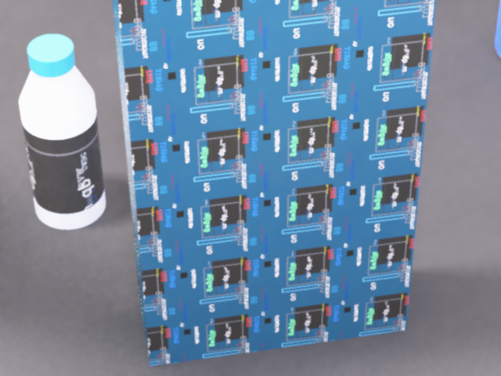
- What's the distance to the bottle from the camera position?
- 39.5 inches.
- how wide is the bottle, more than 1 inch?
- Yes.
